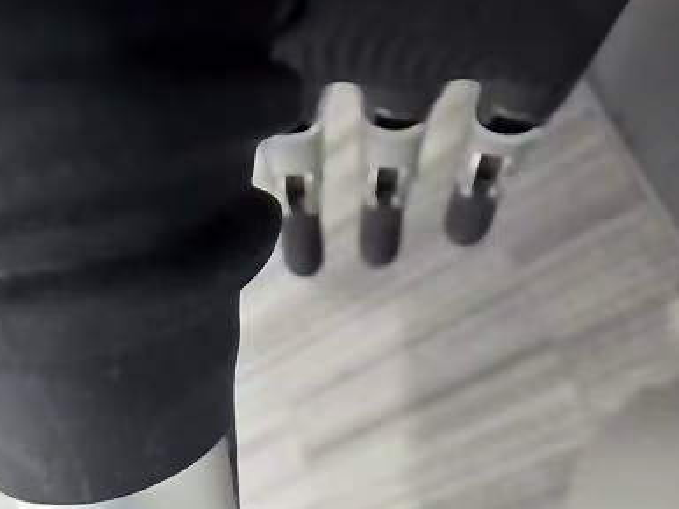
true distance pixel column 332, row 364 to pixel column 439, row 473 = 19.9 centimeters.
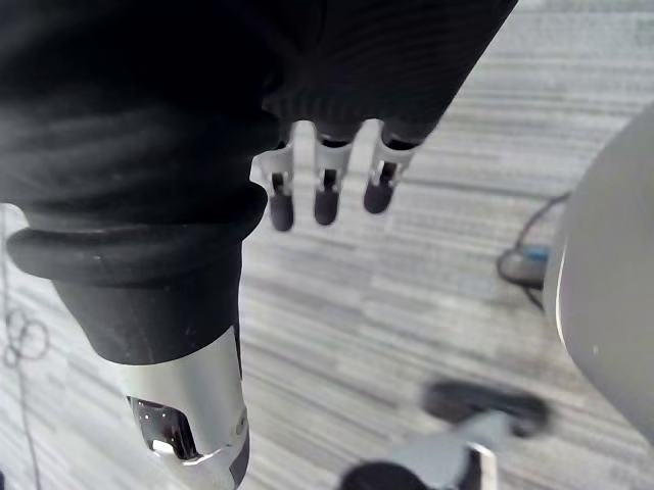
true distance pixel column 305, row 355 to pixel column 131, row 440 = 73.8 centimeters.
